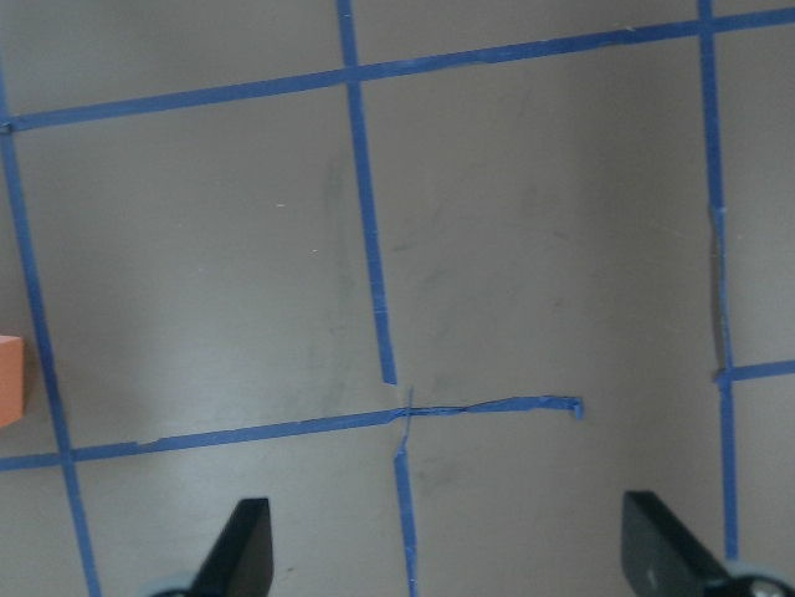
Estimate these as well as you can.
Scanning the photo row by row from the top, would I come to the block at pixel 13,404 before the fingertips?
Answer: yes
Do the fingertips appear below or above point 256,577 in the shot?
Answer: above
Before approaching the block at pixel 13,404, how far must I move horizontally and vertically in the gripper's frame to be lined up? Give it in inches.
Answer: left by 11.4 and down by 1.7
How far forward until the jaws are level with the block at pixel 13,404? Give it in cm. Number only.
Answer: 24.2
